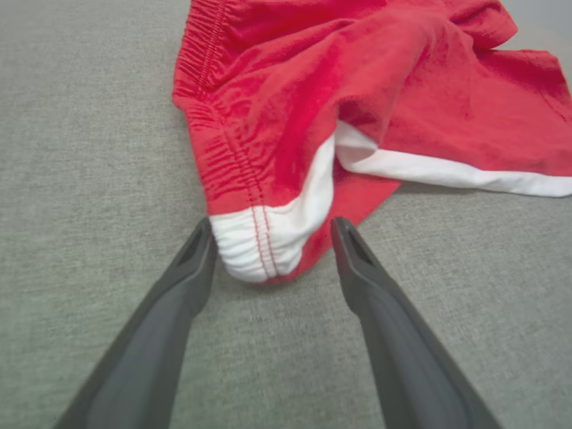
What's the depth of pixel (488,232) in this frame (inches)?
around 5.5 inches
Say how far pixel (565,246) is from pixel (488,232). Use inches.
around 1.8 inches
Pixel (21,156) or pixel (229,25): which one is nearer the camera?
pixel (21,156)
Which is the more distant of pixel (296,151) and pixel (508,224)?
pixel (508,224)
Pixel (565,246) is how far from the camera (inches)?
around 5.7 inches
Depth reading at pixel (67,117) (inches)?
around 5.4 inches
